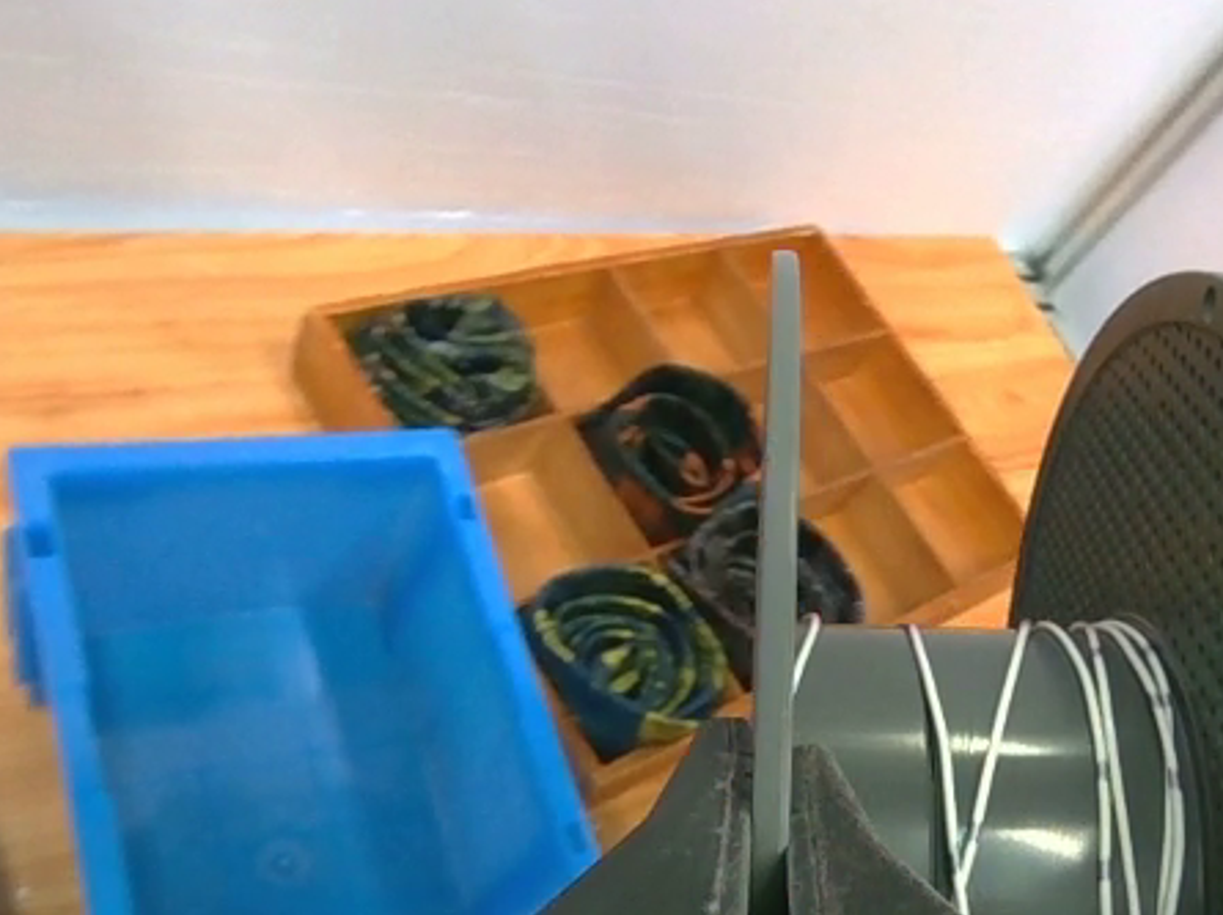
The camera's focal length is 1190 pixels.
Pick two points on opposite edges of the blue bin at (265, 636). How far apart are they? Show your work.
True size: about 15.1 cm
Opposite edges: (43, 703), (534, 682)
Size in pixels = sqrt((534 - 43)^2 + (703 - 682)^2) = 491 px
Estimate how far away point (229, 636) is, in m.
0.496
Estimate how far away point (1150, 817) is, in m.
0.159
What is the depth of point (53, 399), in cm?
51.4
